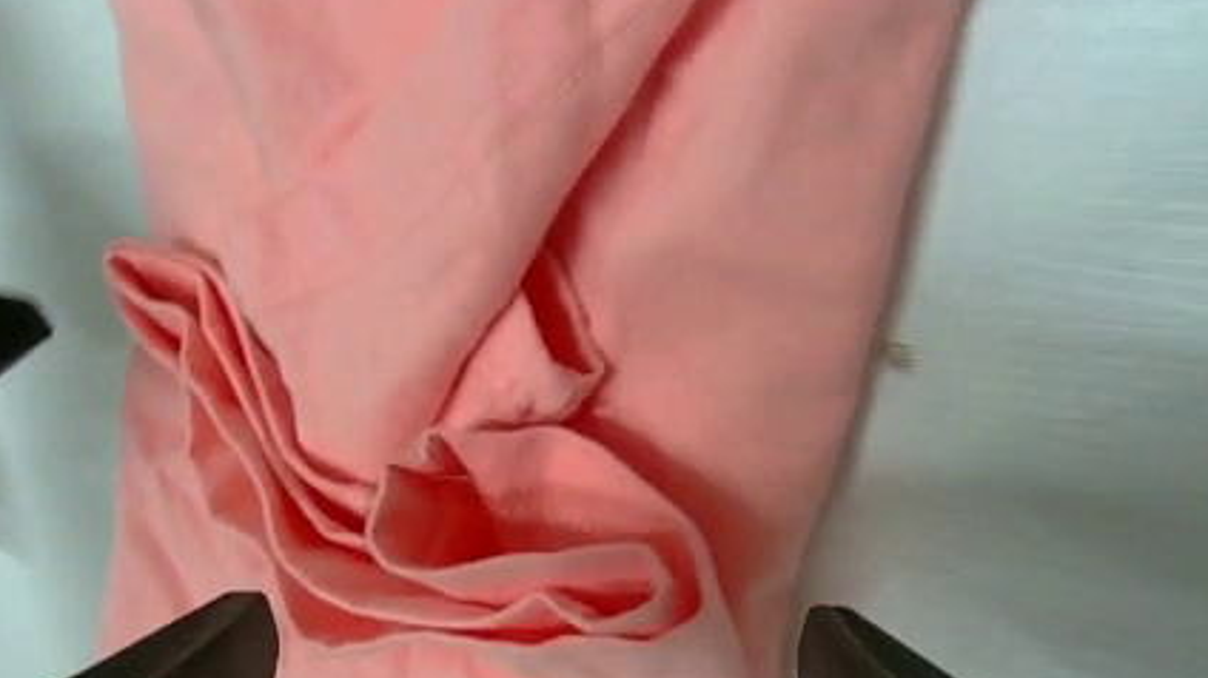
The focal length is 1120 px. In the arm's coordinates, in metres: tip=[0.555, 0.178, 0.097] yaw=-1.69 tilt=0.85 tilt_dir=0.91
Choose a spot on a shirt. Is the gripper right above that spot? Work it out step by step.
Shirt: at (528, 146)
Going straight down, the gripper lands at: (850, 454)
Offset right in the picture ≈ -0.059 m
Offset up in the picture ≈ 0.048 m
Picture right, in the arm's axes = (cos(yaw), sin(yaw)) = (cos(-1.69), sin(-1.69)) = (-0.119, -0.993)
Picture up, in the arm's axes = (-sin(yaw), cos(yaw)) = (0.993, -0.119)
Move = offset right × picture right + offset up × picture up = -0.059 × (-0.119, -0.993) + 0.048 × (0.993, -0.119) = (0.055, 0.053) m
Target = tip + move = (0.555, 0.178) + (0.055, 0.053) = (0.610, 0.231) m
Distance to move = √(0.055² + 0.053²) = 0.076 m
Lined up (within 0.02 m)? 0.076 ≥ 0.02, so no
